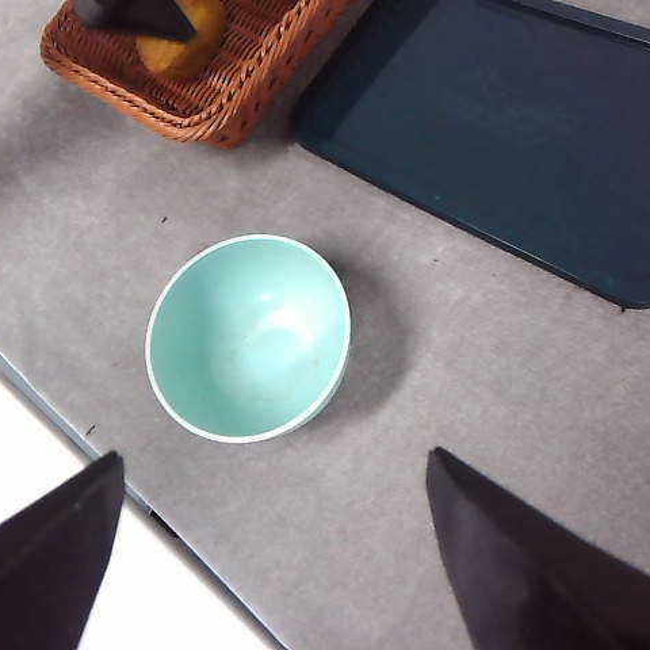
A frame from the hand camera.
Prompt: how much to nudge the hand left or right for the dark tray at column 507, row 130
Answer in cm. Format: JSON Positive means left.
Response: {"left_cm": -14.4}

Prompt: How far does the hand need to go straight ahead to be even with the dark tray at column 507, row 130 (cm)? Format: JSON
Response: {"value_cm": 29.3}

